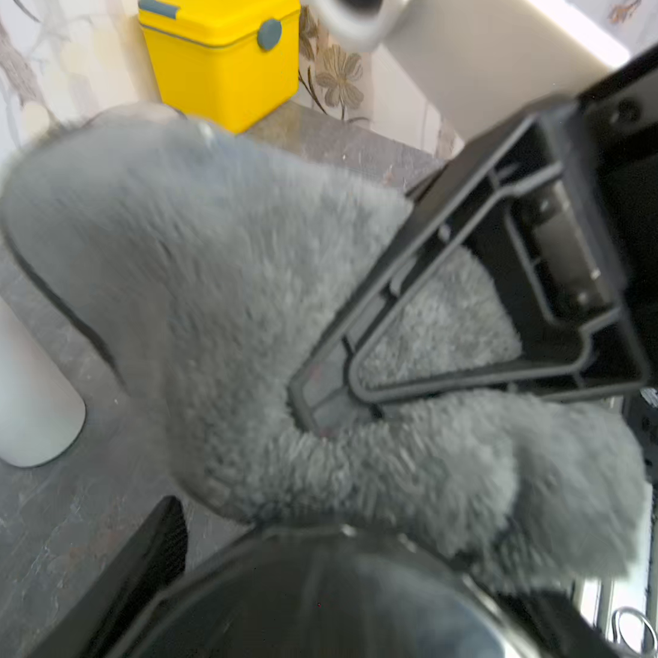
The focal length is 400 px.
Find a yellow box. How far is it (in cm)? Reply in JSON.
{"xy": [221, 25], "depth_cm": 53.3}
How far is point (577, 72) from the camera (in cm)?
10.3
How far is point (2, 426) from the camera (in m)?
0.269
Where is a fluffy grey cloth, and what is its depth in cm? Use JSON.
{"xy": [201, 246], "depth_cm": 7.5}
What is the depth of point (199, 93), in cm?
60.2
